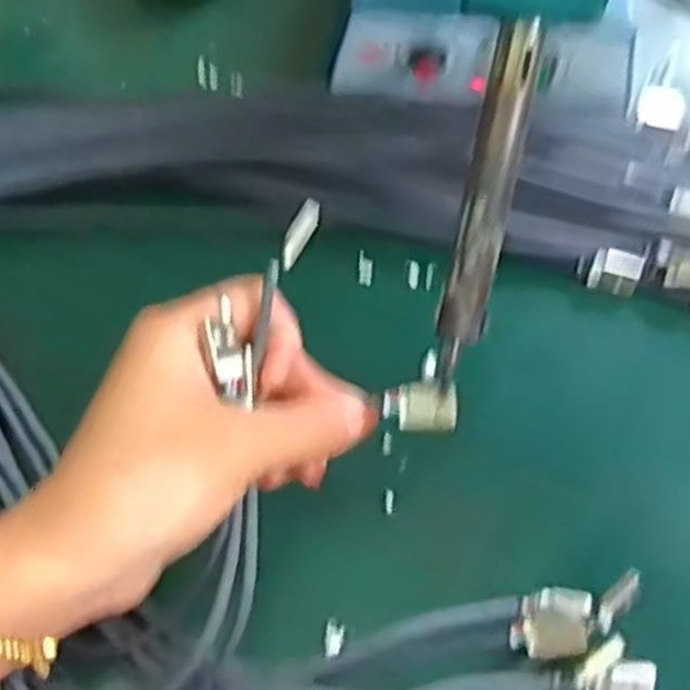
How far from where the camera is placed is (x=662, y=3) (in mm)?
462

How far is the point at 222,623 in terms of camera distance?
26.6 cm

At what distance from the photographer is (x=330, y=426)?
0.280 meters

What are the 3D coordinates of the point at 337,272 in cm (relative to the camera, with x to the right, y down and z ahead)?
(-0.5, -3.2, 37.8)

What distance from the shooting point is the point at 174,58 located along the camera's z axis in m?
0.435

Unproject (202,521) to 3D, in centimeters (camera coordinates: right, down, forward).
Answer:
(-4.3, 5.2, 25.3)

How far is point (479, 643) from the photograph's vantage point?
0.959 ft

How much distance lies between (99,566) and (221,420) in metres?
0.054

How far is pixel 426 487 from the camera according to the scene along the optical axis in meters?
0.333

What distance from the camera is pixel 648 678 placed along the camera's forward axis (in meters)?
0.295

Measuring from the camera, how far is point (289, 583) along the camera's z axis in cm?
31.1

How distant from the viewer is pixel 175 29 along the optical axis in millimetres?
444

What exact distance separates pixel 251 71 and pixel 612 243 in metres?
0.190

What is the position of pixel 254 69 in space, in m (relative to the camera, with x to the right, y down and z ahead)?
(-0.047, -0.137, 0.424)

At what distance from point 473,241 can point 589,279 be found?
0.146m
